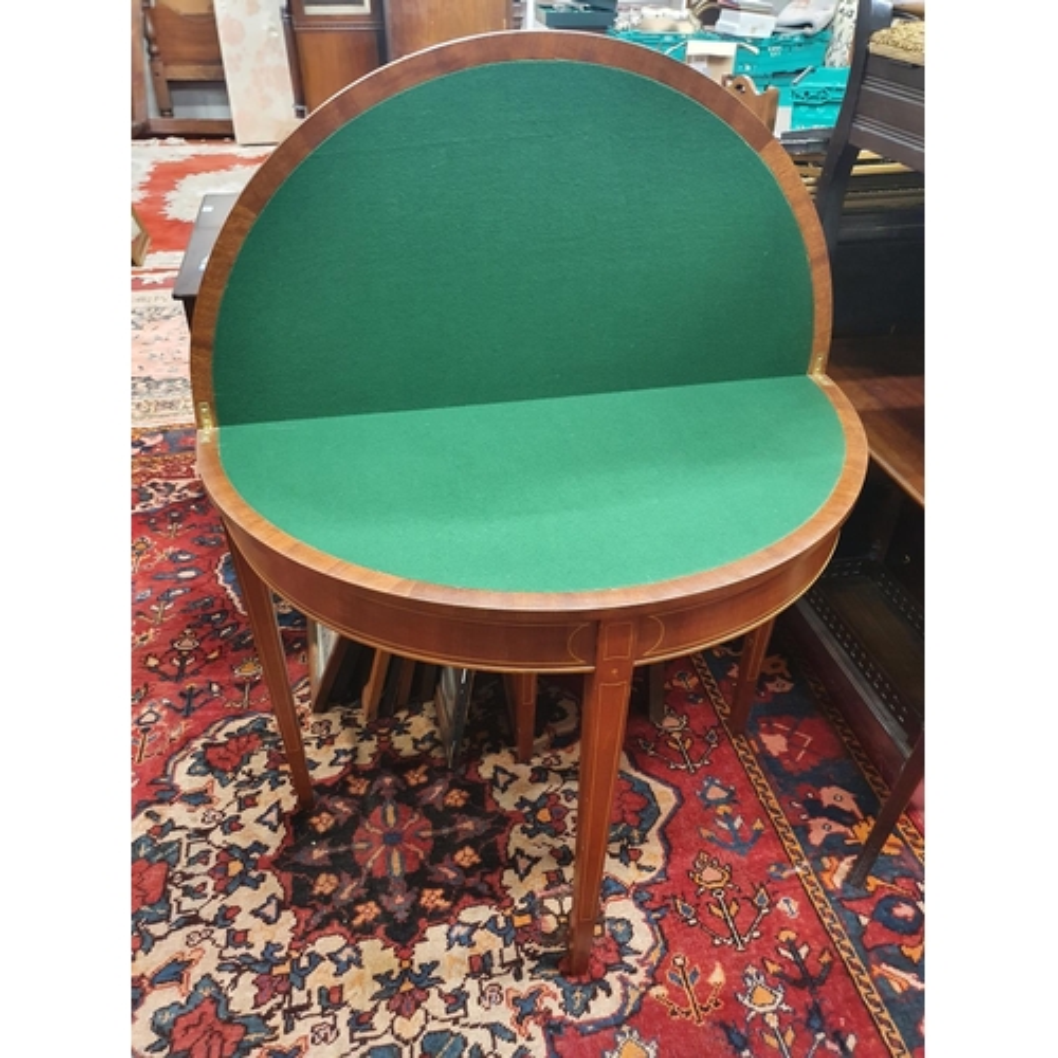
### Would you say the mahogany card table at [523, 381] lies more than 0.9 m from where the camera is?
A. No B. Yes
B. Yes

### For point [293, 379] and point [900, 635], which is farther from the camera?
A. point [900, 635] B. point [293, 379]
A. point [900, 635]

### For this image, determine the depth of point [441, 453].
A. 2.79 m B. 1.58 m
B. 1.58 m

